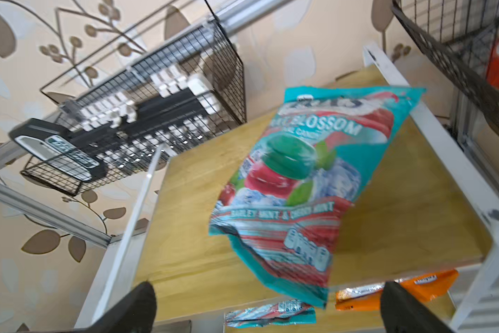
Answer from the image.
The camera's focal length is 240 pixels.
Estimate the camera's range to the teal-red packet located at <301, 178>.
roughly 16.5cm
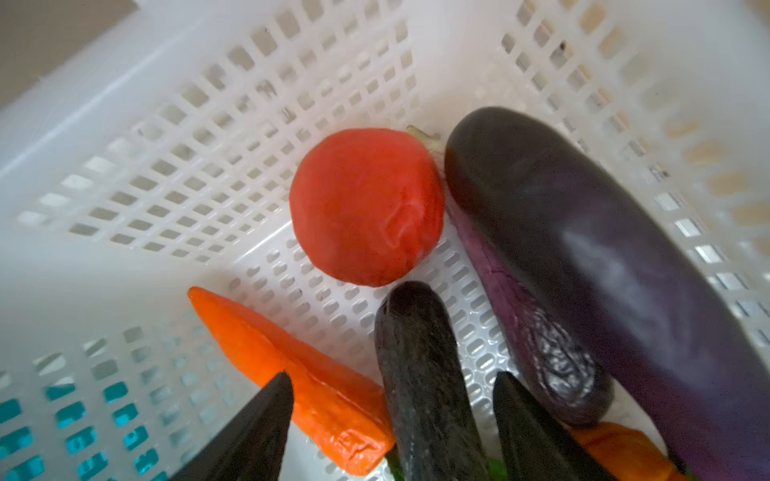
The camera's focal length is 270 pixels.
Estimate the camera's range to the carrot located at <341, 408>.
roughly 13.1cm
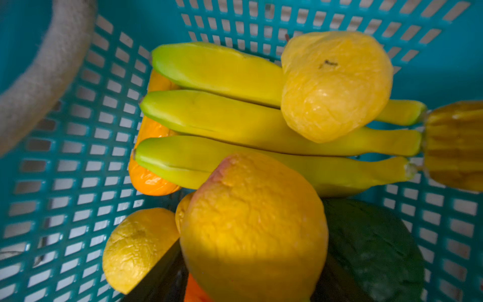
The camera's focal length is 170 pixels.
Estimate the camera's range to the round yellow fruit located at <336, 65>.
roughly 7.4cm
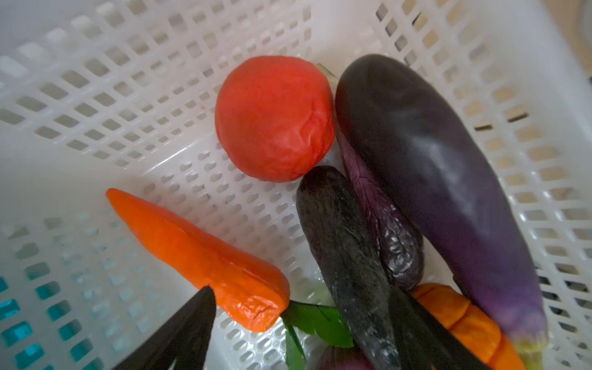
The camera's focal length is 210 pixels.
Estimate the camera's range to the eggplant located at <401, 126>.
roughly 9.7cm
